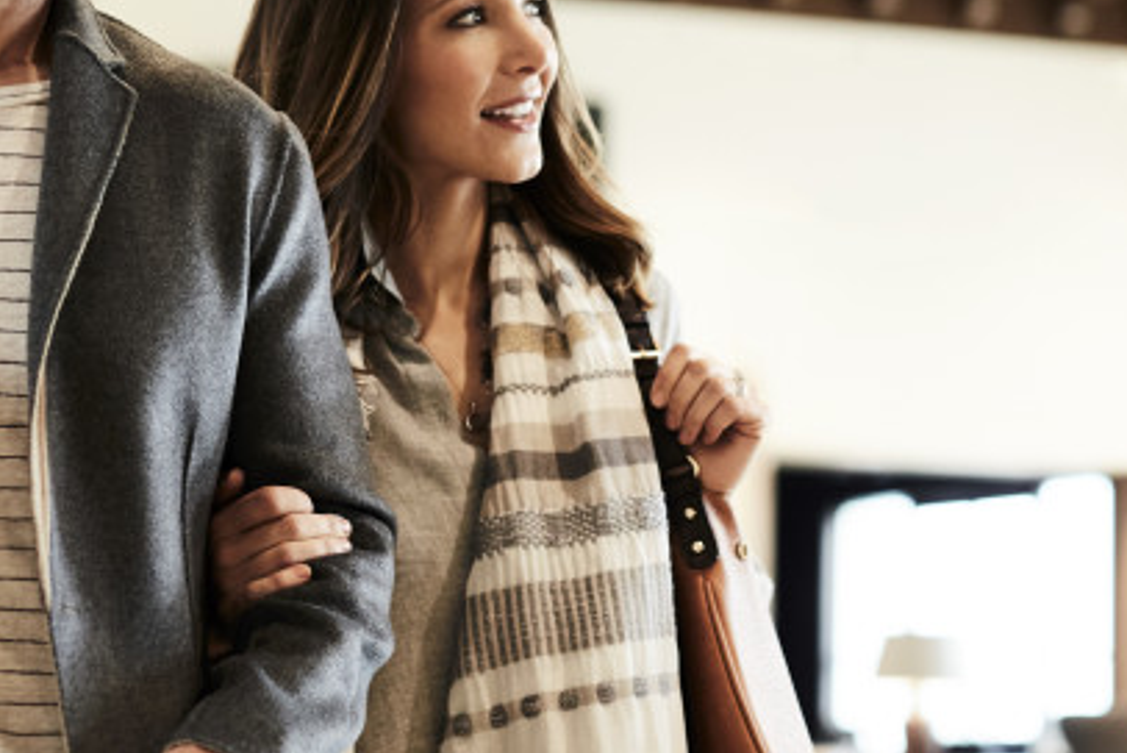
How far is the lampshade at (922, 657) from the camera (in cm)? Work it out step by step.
Edges: (879, 653), (957, 662)
Real size ~ 39.3 cm
Apparent size = sqrt((957 - 879)**2 + (662 - 653)**2) = 79 px
Focal length ~ 2440 px
Depth = focal length * real size / apparent size = 2440 * 39.3 / 79 = 1213.8 cm
